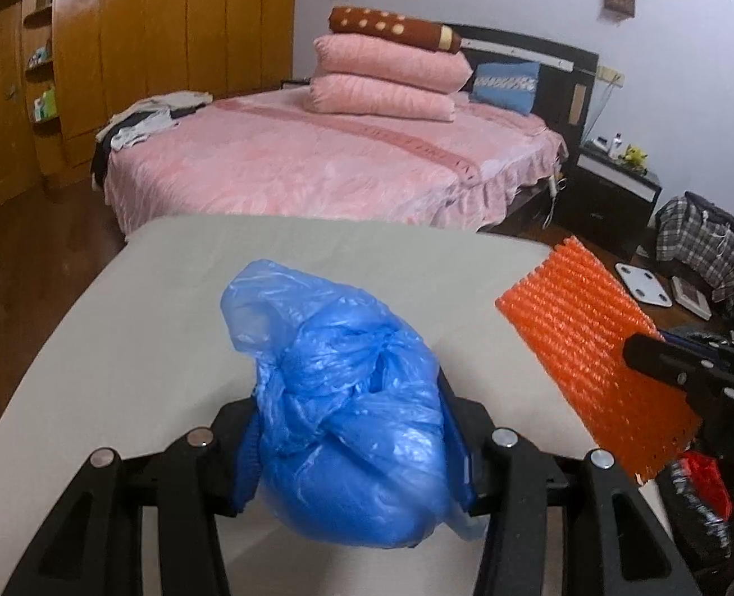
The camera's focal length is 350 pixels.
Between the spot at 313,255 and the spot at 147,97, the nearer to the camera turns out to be the spot at 313,255.
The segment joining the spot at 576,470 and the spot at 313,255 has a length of 34.6 centimetres.
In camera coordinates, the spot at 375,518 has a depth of 7.3 centimetres.
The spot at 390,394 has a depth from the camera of 9.1 centimetres.
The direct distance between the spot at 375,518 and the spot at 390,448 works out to 1.9 centimetres.
